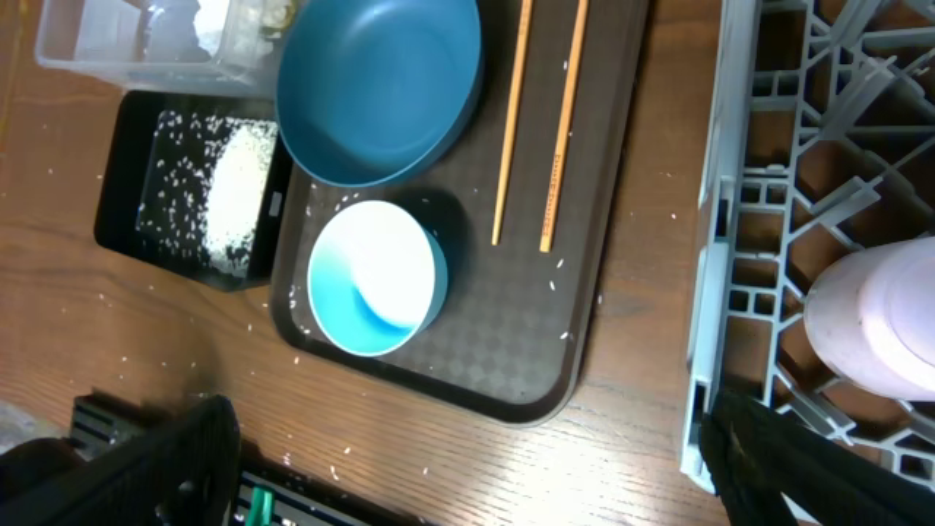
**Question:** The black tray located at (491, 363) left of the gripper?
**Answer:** no

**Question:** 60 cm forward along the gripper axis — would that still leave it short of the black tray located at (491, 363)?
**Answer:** no

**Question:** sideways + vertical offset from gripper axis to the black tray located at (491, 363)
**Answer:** right 2.0 cm and down 15.2 cm

